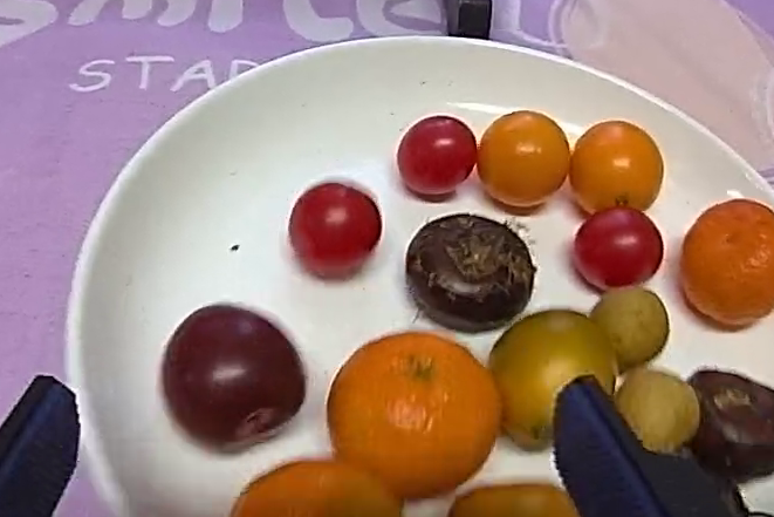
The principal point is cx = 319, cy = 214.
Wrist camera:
### What is the position of the mandarin in centimeters, measured from the camera along the axes x forward, y left, z up?
(21.2, -14.3, -2.0)

### Can you work out the 3D position of the purple plum relative to the camera? Please use x forward, y left, z up and give the numbers in centimeters.
(17.6, 2.0, -4.3)

